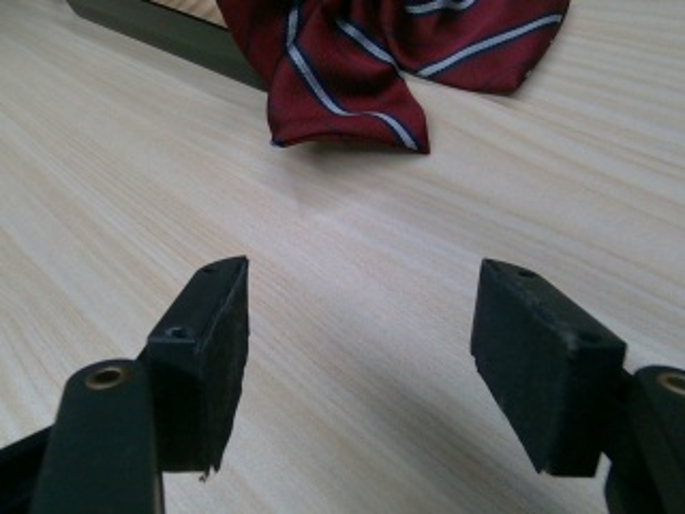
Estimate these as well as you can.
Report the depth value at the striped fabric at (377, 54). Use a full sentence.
The picture puts the striped fabric at (377, 54) at a depth of 19.8 cm.

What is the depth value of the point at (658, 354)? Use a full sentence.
The picture puts the point at (658, 354) at a depth of 13.5 cm.

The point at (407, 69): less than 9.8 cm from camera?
No

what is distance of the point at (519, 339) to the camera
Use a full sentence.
The range from the camera to the point at (519, 339) is 8.3 cm.

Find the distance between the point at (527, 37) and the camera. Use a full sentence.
Looking through the camera, the point at (527, 37) is about 19.3 cm away.

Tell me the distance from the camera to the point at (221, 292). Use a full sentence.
The picture puts the point at (221, 292) at a depth of 8.4 cm.

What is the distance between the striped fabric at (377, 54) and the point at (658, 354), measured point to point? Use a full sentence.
The real-world distance between the striped fabric at (377, 54) and the point at (658, 354) is approximately 14.9 cm.

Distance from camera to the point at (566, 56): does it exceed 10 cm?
Yes

